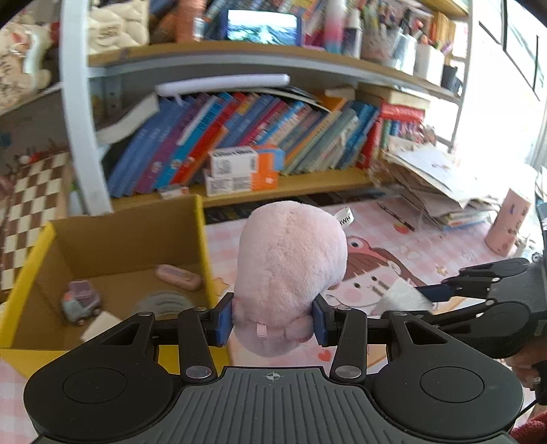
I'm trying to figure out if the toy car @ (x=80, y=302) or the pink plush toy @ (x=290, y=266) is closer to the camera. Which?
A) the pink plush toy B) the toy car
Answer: A
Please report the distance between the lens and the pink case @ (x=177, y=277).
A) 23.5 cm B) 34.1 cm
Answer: B
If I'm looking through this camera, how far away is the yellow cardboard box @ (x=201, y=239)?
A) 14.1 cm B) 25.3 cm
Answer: B
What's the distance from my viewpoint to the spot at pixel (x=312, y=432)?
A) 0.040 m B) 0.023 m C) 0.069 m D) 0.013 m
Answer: A
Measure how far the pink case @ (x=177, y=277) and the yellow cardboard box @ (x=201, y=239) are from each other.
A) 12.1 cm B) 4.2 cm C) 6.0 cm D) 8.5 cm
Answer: A
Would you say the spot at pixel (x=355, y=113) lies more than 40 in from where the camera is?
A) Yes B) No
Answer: B
